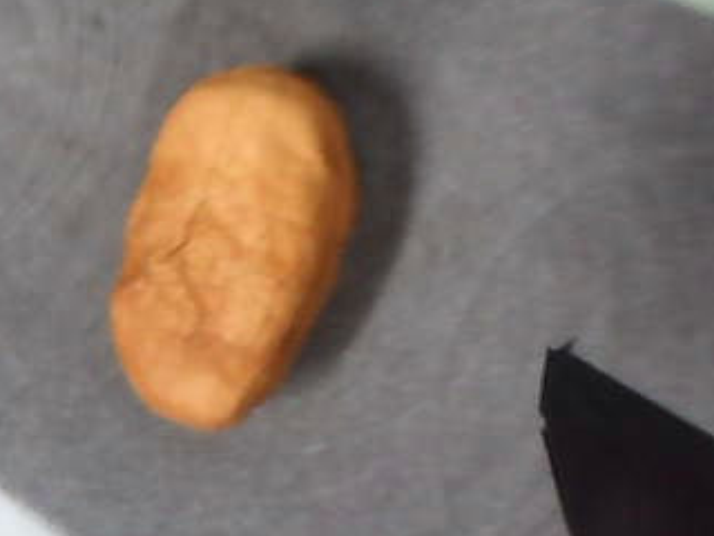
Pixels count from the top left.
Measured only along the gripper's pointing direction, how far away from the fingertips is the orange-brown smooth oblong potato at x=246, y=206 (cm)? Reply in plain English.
The along-axis distance from the fingertips to the orange-brown smooth oblong potato at x=246, y=206 works out to 11.5 cm.
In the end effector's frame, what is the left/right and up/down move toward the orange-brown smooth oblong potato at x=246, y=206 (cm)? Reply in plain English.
The in-plane displacement from the gripper axis to the orange-brown smooth oblong potato at x=246, y=206 amounts to 0.7 cm to the right and 2.8 cm down.
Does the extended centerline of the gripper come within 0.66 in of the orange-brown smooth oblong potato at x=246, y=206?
no
